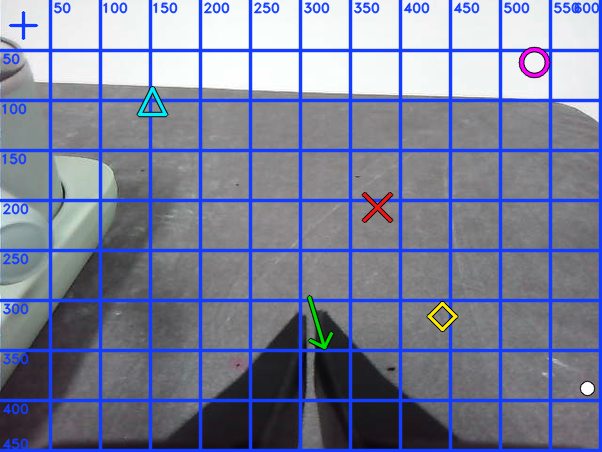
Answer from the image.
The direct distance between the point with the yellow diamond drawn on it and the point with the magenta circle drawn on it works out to 21.7 inches.
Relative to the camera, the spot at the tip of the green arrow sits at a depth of 3.9 inches.
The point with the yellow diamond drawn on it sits 11.3 inches from the camera.
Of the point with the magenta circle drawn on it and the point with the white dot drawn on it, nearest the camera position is the point with the white dot drawn on it.
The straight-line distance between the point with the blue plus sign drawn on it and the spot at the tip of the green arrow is 29.6 inches.
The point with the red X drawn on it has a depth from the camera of 15.8 inches.
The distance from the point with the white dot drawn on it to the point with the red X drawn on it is 8.4 inches.
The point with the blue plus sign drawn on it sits 24.7 inches from the camera.
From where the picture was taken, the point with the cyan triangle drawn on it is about 24.3 inches away.
